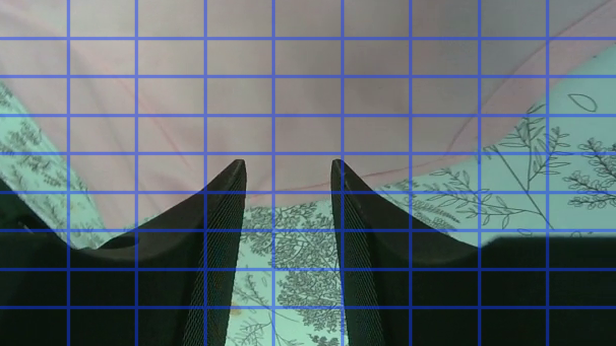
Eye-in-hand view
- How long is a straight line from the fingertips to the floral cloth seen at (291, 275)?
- The distance separating the floral cloth seen at (291, 275) from the fingertips is 137 mm.
